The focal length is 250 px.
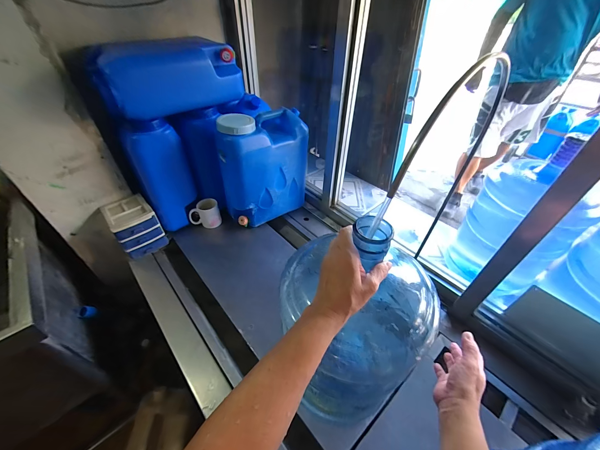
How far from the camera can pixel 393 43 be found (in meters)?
1.40

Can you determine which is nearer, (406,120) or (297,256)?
(297,256)

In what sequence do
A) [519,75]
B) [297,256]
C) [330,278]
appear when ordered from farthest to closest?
1. [519,75]
2. [297,256]
3. [330,278]

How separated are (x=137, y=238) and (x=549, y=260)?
129.8 centimetres

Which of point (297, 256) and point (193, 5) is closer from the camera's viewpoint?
point (297, 256)

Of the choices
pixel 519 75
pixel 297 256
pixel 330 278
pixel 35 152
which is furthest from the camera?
pixel 519 75

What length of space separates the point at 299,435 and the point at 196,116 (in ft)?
3.21

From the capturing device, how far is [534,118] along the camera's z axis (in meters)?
1.56

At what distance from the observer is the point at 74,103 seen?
729 mm

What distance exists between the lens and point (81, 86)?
735 mm

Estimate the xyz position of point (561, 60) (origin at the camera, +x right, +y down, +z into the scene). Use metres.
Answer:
(1.350, -0.849, 1.309)

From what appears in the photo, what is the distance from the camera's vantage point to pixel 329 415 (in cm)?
53.0

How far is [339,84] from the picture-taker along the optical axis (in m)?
0.78

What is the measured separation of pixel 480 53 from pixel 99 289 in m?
2.36

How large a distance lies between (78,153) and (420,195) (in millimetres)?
2130

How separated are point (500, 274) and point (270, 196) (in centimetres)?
73.8

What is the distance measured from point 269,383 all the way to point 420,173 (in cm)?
238.1

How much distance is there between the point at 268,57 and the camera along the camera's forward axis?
133.6cm

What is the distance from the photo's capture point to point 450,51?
1601mm

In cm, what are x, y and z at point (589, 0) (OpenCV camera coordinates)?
(133.0, -103.1, 116.3)

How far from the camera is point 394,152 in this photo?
1.22 m

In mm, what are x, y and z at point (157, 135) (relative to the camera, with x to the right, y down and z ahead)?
(-458, -287, 816)
